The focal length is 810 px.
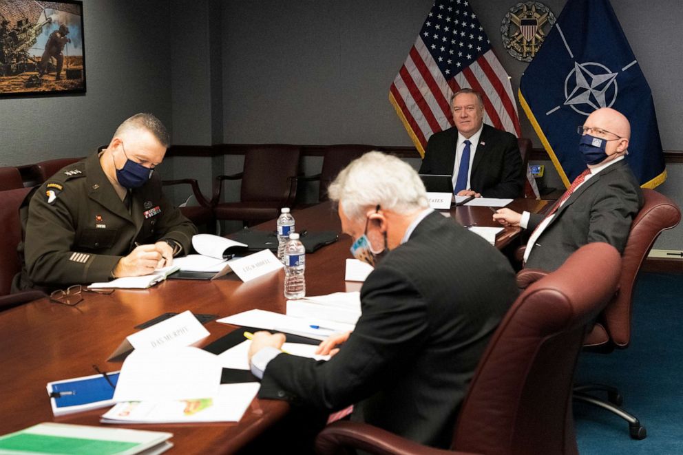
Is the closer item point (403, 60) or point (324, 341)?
point (324, 341)

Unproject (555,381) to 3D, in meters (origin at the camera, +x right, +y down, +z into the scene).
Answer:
(0.47, 0.34, 1.78)

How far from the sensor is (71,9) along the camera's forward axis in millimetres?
5930

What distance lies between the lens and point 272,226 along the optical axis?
158 inches

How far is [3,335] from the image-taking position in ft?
7.42

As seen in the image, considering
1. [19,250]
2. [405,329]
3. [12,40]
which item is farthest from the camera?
[12,40]

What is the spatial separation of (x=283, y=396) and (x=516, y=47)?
5.43 metres

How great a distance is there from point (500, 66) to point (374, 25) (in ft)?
3.94

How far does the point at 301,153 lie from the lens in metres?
7.37

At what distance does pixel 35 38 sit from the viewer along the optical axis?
560 centimetres

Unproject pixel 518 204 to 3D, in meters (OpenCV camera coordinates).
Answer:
(1.05, -0.13, 4.78)

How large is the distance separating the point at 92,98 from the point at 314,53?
80.3 inches

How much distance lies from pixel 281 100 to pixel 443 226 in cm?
575

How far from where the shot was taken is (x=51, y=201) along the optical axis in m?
3.15

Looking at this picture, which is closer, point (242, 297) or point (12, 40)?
point (242, 297)

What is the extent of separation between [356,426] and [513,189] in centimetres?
377

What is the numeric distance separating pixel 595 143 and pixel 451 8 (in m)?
3.25

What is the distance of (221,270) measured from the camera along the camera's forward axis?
299 centimetres

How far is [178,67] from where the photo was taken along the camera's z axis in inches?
291

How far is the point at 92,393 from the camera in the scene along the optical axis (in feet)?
5.93

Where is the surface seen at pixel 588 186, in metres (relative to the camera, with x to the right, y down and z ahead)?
(1.10, -0.18, 3.60)

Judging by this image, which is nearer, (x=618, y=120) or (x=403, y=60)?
(x=618, y=120)

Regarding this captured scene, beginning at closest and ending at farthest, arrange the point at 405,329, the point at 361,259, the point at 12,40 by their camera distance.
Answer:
the point at 405,329, the point at 361,259, the point at 12,40
